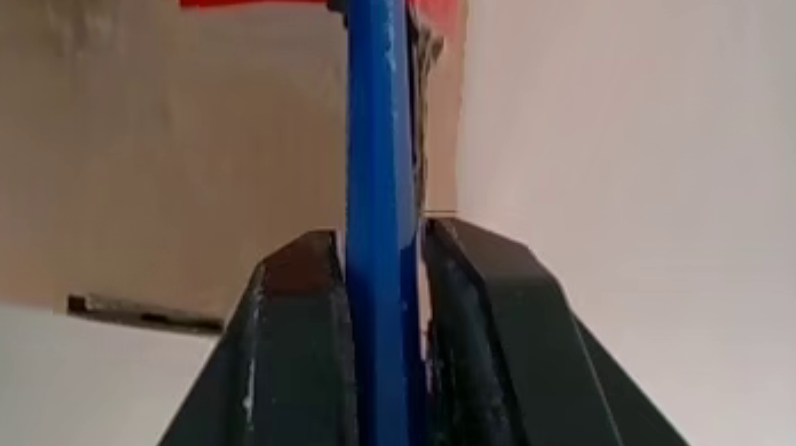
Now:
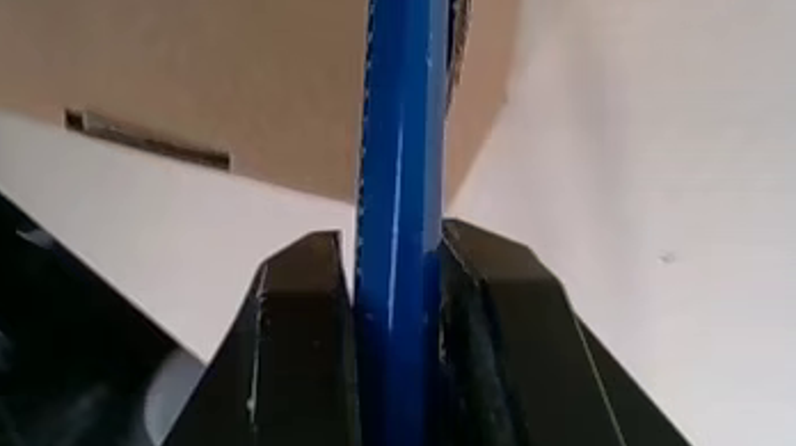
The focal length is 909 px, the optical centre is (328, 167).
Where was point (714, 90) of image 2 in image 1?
[621, 280]
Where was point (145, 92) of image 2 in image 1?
[142, 272]
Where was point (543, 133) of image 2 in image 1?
hidden
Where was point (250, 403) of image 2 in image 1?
on the gripper
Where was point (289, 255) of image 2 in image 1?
on the gripper
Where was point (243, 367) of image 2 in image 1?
on the gripper
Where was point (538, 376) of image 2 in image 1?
on the gripper
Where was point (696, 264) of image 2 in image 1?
out of view
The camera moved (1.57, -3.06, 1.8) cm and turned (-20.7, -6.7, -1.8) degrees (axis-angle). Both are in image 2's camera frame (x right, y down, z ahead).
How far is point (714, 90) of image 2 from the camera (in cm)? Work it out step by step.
Same point in image 1: (621, 280)
Lens distortion: small
Without the rotation = (621, 280) rotated by (20.7, 6.7, 1.8) degrees = (753, -44)
Disparity in y = -44 - 90 = -134 px
Pixels from centre = -44 - 167 = -211 px
Depth = (focal length · move down - pixels from centre · move ahead) / disparity = (909 · (-3.06) - (-211) · 1.8) / (-134) = (-2781.54 - (-379.8)) / (-134) = -2401.74 / (-134) = 17.9 cm
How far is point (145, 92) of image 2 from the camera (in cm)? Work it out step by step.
Same point in image 1: (142, 272)
Lens distortion: small
Without the rotation = (142, 272) rotated by (20.7, 6.7, 1.8) degrees = (251, -65)
Disparity in y = -65 - 92 = -157 px
Pixels from centre = -65 - 167 = -232 px
Depth = (focal length · move down - pixels from centre · move ahead) / disparity = (909 · (-3.06) - (-232) · 1.8) / (-157) = (-2781.54 - (-417.6)) / (-157) = -2363.94 / (-157) = 15.1 cm
